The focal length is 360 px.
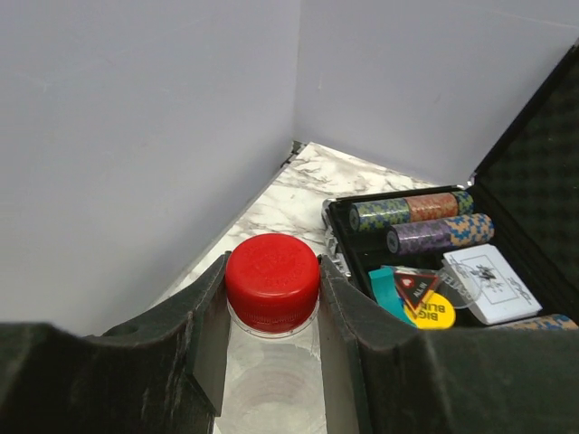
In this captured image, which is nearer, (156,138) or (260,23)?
(156,138)

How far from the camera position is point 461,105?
0.470 m

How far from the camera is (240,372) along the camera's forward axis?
0.138 m

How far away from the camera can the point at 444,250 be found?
1.376 feet

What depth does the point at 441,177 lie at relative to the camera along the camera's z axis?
0.548 metres

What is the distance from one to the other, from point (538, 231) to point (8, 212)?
50.8 centimetres

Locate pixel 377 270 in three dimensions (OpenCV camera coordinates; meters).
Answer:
(0.092, 0.053, 0.379)

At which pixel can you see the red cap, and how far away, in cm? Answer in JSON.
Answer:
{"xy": [271, 282], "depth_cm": 12.2}

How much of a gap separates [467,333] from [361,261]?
373 millimetres

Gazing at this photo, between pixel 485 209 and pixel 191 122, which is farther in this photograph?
pixel 485 209

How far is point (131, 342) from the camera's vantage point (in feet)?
0.209

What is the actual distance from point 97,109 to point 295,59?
34.8 centimetres

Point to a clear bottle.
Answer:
(271, 380)

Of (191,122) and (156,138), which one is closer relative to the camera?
(156,138)

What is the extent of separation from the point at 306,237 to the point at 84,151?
267mm

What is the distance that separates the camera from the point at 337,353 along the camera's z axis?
0.274ft

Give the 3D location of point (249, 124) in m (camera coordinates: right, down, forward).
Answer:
(-0.058, -0.131, 0.480)

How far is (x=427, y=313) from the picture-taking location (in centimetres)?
36.2

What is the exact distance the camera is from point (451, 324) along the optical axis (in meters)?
0.351
